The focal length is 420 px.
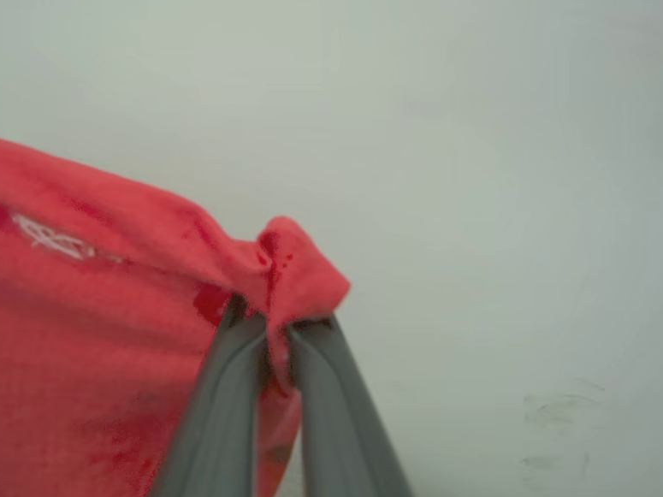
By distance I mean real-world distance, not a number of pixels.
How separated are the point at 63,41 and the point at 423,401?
26.58 inches

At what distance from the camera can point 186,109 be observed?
49.3 centimetres

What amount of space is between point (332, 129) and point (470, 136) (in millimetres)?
150

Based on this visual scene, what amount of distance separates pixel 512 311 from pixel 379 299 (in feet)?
0.526

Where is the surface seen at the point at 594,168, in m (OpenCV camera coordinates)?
(0.276, -0.086, 0.475)

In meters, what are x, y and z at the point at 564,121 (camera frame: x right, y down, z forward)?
(0.235, -0.130, 0.453)

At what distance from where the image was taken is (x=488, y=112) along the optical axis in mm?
459

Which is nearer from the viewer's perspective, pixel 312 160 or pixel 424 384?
pixel 312 160

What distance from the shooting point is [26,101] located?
508 millimetres

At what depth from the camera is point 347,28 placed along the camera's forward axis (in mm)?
431

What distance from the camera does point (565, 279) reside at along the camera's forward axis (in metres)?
0.524

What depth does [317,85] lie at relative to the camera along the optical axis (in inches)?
18.42

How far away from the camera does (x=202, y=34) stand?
456 mm

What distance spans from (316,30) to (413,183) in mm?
200

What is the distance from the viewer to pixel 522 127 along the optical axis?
465 millimetres
